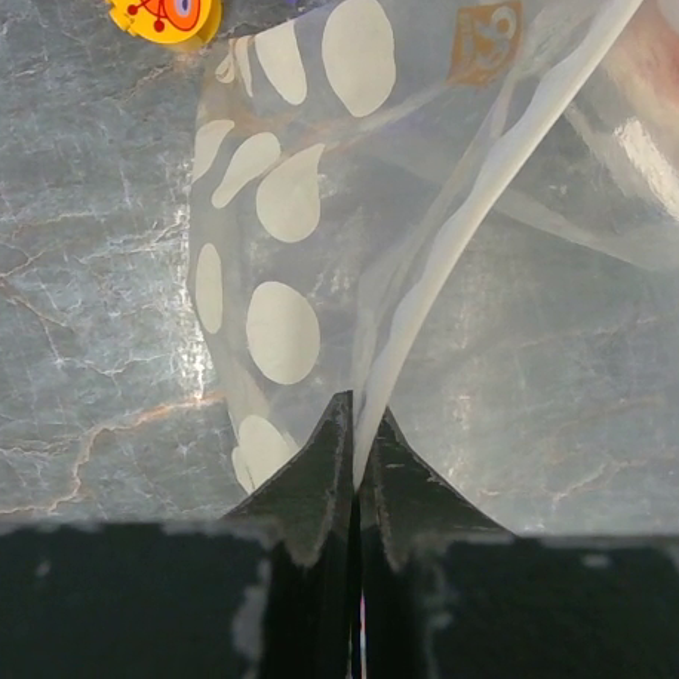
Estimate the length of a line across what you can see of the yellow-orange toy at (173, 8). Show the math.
Actual span ≈ 4.5 cm
Edge pixels: (110, 8), (221, 8)
Span in the image = 221 - 110 = 111 px
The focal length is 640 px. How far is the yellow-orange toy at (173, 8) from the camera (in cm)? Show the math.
Distance = focal length · actual span / span in the image = 640 · 4.5 / 111 = 25.9 cm
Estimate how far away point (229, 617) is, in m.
0.03
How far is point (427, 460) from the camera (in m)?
0.36
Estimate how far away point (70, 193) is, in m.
0.31
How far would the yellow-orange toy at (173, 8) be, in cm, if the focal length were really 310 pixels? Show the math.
Distance = focal length · actual span / span in the image = 310 · 4.5 / 111 = 12.6 cm
